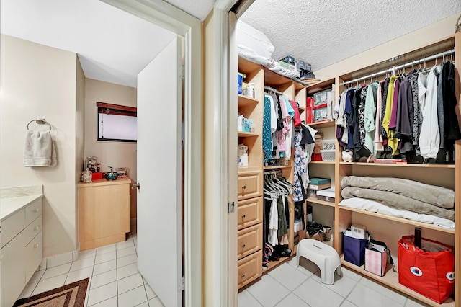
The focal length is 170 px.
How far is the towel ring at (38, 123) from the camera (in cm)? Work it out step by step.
Endpoints: (26, 125), (51, 127)
Real span ≈ 25.7 cm
Apparent span = √((51 − 26)² + (127 − 125)²) = 25 px
Distance from the camera = focal length × real span ÷ apparent span = 170 × 25.7 ÷ 25 = 174.8 cm
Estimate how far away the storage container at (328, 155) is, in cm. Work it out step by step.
Endpoints: (321, 155), (335, 155)
Real span ≈ 17.6 cm
Apparent span = 335 − 321 = 14 px
Distance from the camera = focal length × real span ÷ apparent span = 170 × 17.6 ÷ 14 = 213.7 cm
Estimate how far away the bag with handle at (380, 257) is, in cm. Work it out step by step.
Endpoints: (378, 241), (378, 276)
Real span ≈ 35.5 cm
Apparent span = 276 − 241 = 35 px
Distance from the camera = focal length × real span ÷ apparent span = 170 × 35.5 ÷ 35 = 172.4 cm
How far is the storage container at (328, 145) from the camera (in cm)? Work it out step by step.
Endpoints: (321, 144), (335, 144)
Real span ≈ 17.4 cm
Apparent span = 335 − 321 = 14 px
Distance from the camera = focal length × real span ÷ apparent span = 170 × 17.4 ÷ 14 = 211.3 cm
